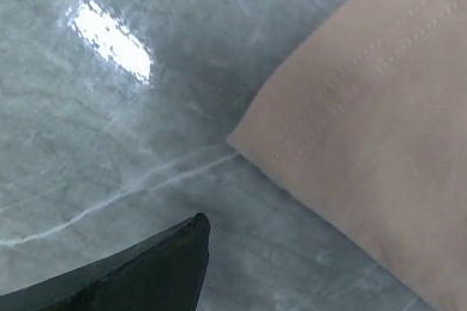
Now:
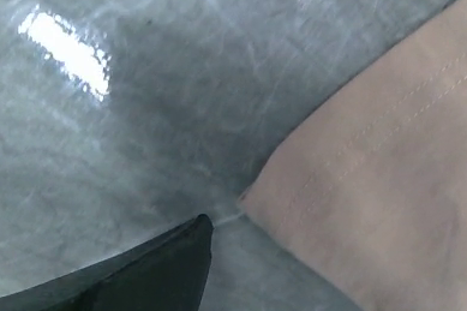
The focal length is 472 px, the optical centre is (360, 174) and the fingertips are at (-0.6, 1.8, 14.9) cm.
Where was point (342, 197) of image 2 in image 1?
[338, 133]
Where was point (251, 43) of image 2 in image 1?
out of view
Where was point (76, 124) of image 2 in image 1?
[67, 64]
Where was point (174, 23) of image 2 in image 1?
out of view
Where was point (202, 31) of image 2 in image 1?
out of view
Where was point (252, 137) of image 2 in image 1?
[242, 72]
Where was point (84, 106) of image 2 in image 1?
[74, 45]
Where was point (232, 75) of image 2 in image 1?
[216, 7]
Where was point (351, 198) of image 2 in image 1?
[346, 134]
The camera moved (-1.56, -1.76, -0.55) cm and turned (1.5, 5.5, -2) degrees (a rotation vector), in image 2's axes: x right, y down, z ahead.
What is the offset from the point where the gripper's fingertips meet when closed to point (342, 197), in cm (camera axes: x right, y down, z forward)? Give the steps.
Match in image 1: (338, 133)
Lens distortion: small
With the camera's turn undone = (338, 133) rotated by (-1.5, -5.5, 2) degrees = (294, 144)
Parallax in y = 144 - 197 = -53 px
Pixels from centre = 144 - 174 = -30 px
Depth = (focal length * move down - pixels from centre * move ahead) / parallax = (472 * (-1.76) - (-30) * (-0.55)) / (-53) = (-830.72 - 16.5) / (-53) = -847.22 / (-53) = 16.0 cm
Right of the camera = (x - centre x) * depth / focal length = (342 - 360) * 16.0 / 472 = -0.6 cm
Down from the camera = (y - centre y) * depth / focal length = (197 - 174) * 16.0 / 472 = 0.8 cm
From the fingertips = (right, down, depth) - fingertips = (-0.6, 0.8, 16.0) - (-0.6, 1.8, 14.9) = (0.0, -1.0, 1.1) cm
Between the fingers? maybe
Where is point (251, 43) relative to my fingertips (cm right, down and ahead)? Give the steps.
Match in image 1: out of view, so can't triangulate
Depth by eye ~ 13.7 cm
Right of the camera = (x - centre x) * depth / focal length = (251 - 360) * 13.7 / 472 = -3.2 cm
Down from the camera = (y - centre y) * depth / focal length = (43 - 174) * 13.7 / 472 = -3.8 cm
From the fingertips = (right, down, depth) - fingertips = (-3.2, -3.8, 13.7) - (-0.6, 1.8, 14.9) = (-2.6, -5.6, -1.2) cm
Between the fingers? no
